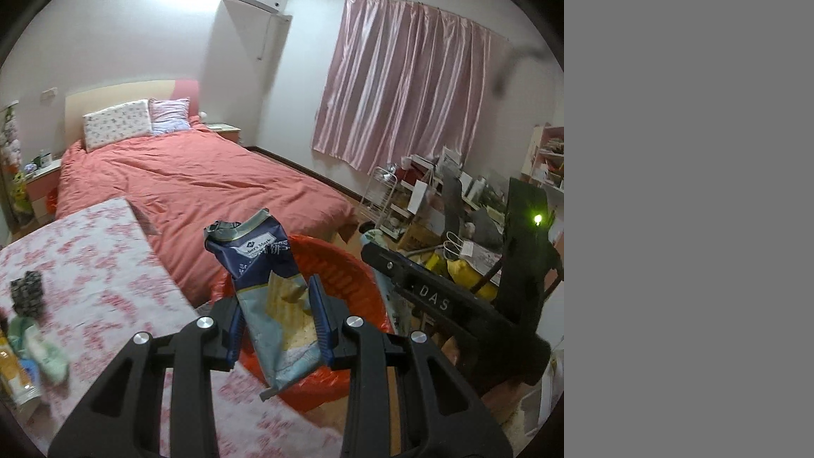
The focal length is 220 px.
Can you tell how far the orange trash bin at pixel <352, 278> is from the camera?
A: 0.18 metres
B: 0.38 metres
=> B: 0.38 metres
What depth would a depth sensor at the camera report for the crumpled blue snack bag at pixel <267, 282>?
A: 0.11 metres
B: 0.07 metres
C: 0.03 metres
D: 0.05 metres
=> A: 0.11 metres
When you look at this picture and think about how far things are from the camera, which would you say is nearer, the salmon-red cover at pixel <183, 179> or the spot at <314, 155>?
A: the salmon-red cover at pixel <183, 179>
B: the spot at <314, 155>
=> A: the salmon-red cover at pixel <183, 179>
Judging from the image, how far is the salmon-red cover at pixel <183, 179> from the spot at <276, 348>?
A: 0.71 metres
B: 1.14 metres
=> B: 1.14 metres
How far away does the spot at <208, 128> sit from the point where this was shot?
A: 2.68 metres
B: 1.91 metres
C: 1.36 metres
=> B: 1.91 metres
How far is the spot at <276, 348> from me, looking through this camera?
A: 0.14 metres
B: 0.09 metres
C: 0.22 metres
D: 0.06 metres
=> B: 0.09 metres
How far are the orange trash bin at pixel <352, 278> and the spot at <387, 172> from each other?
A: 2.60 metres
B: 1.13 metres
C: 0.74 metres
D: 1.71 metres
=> D: 1.71 metres
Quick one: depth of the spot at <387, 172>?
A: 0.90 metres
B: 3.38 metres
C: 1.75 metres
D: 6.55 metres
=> C: 1.75 metres
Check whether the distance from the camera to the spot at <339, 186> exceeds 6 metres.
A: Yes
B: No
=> B: No
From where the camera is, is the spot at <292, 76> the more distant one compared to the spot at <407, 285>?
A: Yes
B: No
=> A: Yes
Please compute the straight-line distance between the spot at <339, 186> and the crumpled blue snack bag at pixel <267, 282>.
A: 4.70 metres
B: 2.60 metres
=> B: 2.60 metres
